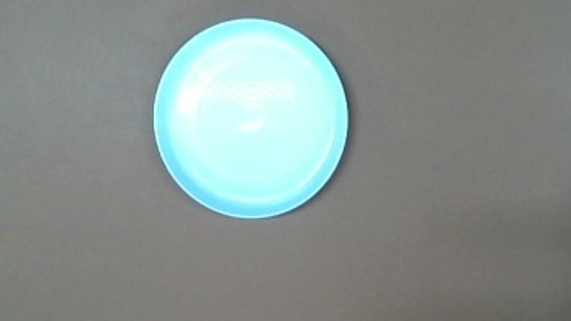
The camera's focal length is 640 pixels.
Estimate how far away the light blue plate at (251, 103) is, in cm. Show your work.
Real size ≈ 18.4 cm
Edges: (251, 20), (251, 217)
Apparent size = 217 − 20 = 197 px
Distance from the camera = focal length × real size / apparent size = 640 × 18.4 / 197 = 59.8 cm
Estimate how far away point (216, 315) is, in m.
0.655
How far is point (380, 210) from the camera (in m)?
0.625
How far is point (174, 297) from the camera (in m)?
0.655
